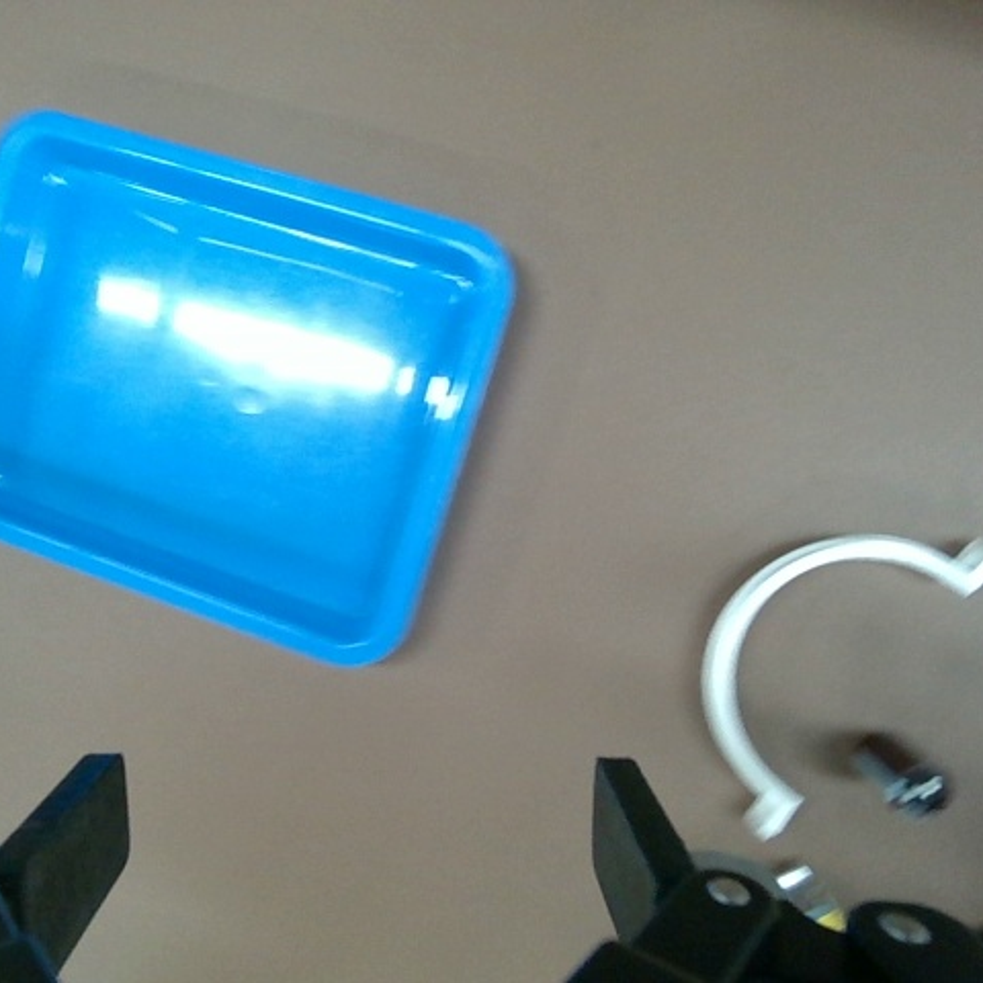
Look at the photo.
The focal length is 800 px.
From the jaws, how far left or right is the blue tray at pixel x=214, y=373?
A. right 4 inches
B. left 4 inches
B
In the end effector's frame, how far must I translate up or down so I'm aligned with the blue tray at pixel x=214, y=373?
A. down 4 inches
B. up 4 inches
B
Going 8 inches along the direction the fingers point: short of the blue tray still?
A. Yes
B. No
A
